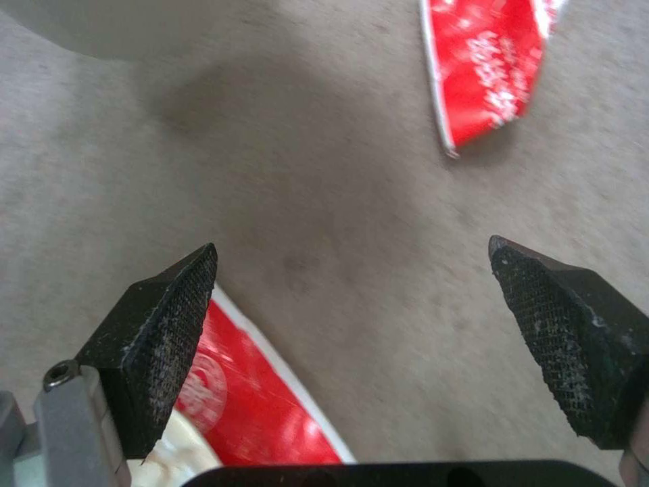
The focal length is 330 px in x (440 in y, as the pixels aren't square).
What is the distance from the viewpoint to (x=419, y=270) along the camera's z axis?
25.0cm

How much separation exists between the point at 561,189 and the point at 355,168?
0.555ft

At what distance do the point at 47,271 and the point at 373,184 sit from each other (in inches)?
9.56

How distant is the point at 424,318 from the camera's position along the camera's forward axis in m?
0.244

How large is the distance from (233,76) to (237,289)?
0.141 meters

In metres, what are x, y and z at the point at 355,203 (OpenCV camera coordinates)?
(0.023, -0.022, 0.256)

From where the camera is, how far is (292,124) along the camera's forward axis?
0.897ft

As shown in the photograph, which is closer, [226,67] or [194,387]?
[194,387]

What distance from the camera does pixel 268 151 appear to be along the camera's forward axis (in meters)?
0.264

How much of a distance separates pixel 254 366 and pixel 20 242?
0.605 ft

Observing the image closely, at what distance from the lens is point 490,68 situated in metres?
0.288

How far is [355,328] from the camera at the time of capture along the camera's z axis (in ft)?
0.794

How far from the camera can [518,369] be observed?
9.23 inches

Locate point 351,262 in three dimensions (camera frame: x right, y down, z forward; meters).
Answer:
(0.020, 0.011, 0.249)

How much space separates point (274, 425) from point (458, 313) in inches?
5.68

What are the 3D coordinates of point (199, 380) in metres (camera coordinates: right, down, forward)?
(-0.080, 0.066, 0.210)

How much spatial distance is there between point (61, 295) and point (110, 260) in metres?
0.037

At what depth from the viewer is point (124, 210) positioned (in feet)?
0.804

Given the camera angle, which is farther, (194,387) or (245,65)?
(245,65)

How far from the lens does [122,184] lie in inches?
9.76
